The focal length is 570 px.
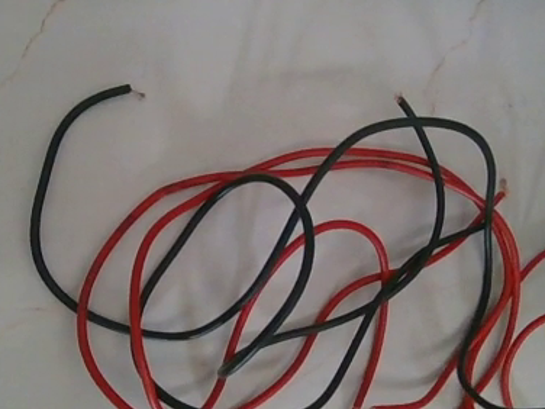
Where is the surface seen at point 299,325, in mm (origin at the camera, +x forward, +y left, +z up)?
(220, -10, -47)

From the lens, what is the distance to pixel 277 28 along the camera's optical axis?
238 mm

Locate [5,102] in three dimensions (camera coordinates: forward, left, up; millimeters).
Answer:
(198, 93, 35)

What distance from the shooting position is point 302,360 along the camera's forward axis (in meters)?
0.22

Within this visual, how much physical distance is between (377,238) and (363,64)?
0.07m

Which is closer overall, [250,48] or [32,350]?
[32,350]

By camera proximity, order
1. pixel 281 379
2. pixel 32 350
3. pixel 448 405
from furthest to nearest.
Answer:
pixel 448 405 → pixel 281 379 → pixel 32 350

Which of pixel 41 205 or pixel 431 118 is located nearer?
pixel 41 205

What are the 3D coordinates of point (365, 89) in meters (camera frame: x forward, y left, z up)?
(0.247, -0.040, 0.049)

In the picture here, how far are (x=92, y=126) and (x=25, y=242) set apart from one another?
0.156 feet

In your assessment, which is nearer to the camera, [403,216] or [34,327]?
[34,327]

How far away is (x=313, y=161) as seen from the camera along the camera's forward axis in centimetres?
23.3

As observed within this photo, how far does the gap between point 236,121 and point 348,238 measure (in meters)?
0.07

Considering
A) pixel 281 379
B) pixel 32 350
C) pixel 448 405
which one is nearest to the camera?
pixel 32 350

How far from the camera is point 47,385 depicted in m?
0.19

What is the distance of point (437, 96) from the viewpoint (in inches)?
10.20

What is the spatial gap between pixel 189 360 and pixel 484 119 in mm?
171

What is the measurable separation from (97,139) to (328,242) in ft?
0.32

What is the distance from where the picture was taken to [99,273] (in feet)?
0.65

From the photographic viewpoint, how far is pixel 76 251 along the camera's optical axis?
0.20 m

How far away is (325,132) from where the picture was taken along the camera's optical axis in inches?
9.35

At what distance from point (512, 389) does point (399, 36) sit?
164 millimetres

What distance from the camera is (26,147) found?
0.649 ft
